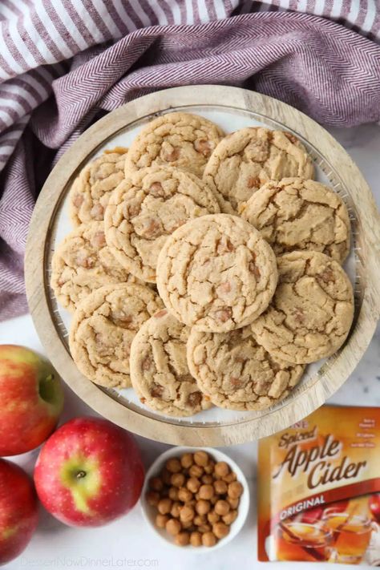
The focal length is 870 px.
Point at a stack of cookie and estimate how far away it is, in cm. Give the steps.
Position in the image: (203, 266)
Endpoints: (73, 319), (345, 211)
Apparent size = sqrt((345 - 73)^2 + (319 - 211)^2) = 293 px
Real size ≈ 18.4 cm
Distance = focal length * real size / apparent size = 870 * 18.4 / 293 = 54.6 cm
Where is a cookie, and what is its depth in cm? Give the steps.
Position in the image: (216, 273)
Endpoints: (157, 273), (276, 272)
Apparent size = sqrt((276 - 157)^2 + (273 - 272)^2) = 119 px
Real size ≈ 7.2 cm
Distance = focal length * real size / apparent size = 870 * 7.2 / 119 = 52.6 cm
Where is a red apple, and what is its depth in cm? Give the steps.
Position in the image: (89, 472)
Endpoints: (50, 512), (127, 432)
Apparent size = sqrt((127 - 50)^2 + (512 - 432)^2) = 111 px
Real size ≈ 7.9 cm
Distance = focal length * real size / apparent size = 870 * 7.9 / 111 = 61.9 cm
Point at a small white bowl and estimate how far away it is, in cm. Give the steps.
Position in the image: (153, 511)
Endpoints: (144, 483), (247, 511)
Apparent size = sqrt((247 - 144)^2 + (511 - 483)^2) = 107 px
Real size ≈ 7.9 cm
Distance = focal length * real size / apparent size = 870 * 7.9 / 107 = 64.2 cm
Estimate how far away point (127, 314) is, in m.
0.558
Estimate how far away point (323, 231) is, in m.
0.544
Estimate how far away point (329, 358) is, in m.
0.563
